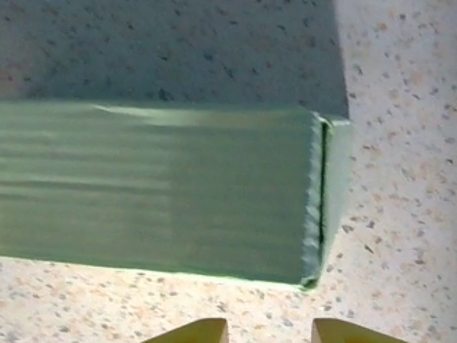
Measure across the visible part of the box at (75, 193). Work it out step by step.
Actual span ≈ 3.9 cm
Edges: (68, 261), (85, 101)
Span in the image = √((85 − 68)² + (261 − 101)²) = 161 px
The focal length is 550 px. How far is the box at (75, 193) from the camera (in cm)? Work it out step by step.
Distance from the camera = focal length × actual span / span in the image = 550 × 3.9 / 161 = 13.3 cm
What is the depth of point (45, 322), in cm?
25.5
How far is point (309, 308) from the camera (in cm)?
23.0
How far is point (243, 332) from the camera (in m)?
0.24
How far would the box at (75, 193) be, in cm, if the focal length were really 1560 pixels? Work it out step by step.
Distance from the camera = focal length × actual span / span in the image = 1560 × 3.9 / 161 = 37.8 cm
